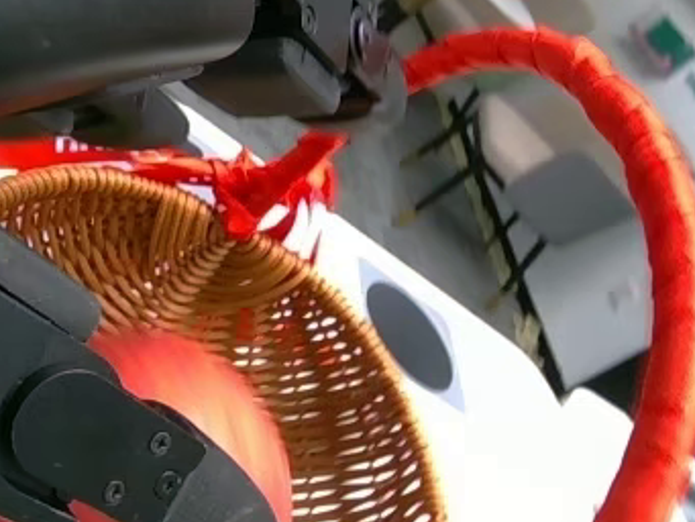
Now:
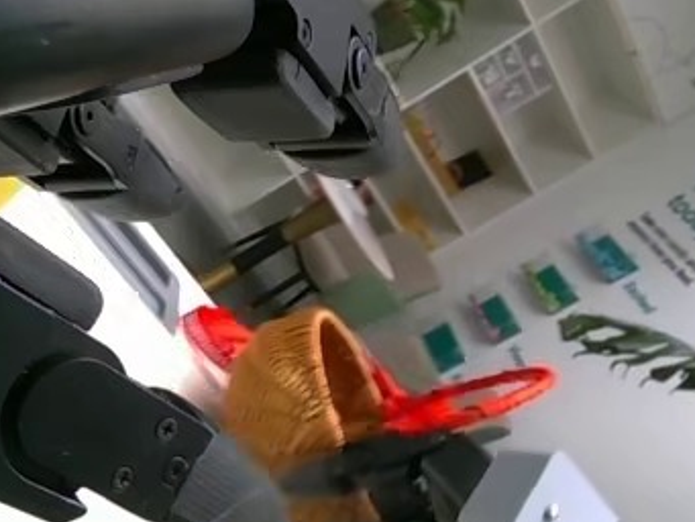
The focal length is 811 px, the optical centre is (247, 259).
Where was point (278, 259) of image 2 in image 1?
[403, 32]
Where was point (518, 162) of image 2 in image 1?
out of view
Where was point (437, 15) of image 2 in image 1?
out of view
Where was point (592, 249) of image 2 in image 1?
out of view
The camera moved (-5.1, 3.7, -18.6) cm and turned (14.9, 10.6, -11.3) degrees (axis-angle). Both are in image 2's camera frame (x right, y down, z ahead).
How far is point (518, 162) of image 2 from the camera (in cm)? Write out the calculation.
In image 1: out of view, so can't triangulate
Depth ≈ 399.2 cm
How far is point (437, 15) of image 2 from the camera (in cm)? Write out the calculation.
In image 1: out of view, so can't triangulate
Depth ≈ 378.2 cm
